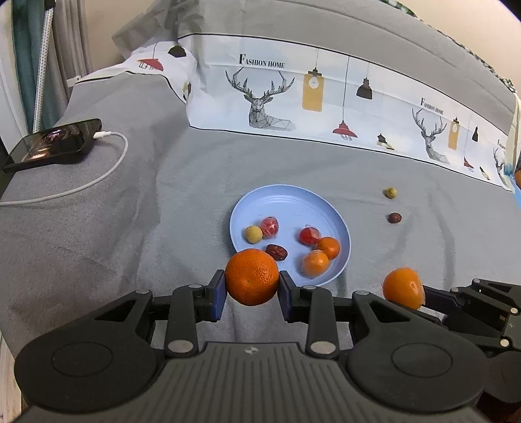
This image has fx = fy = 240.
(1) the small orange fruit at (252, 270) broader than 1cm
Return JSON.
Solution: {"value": true}
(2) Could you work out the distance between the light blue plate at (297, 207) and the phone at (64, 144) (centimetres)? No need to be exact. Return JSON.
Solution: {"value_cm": 37}
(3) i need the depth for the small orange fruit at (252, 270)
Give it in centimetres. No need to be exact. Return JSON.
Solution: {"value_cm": 13}
